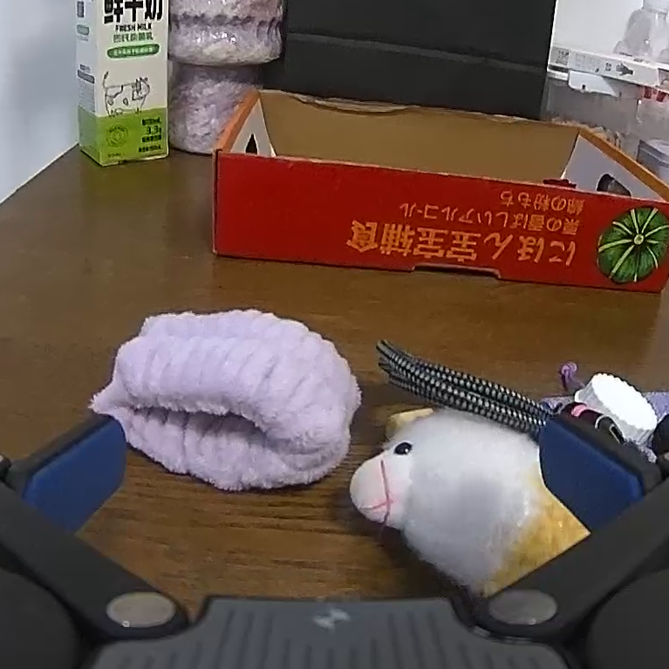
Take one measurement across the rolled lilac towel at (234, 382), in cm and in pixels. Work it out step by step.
Actual size ≈ 6.8 cm
Edges: (201, 480), (259, 310)
Size in pixels = sqrt((259 - 201)^2 + (480 - 310)^2) = 180 px
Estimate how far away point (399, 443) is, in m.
0.211
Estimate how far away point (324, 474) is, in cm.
24.5
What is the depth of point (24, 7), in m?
0.664
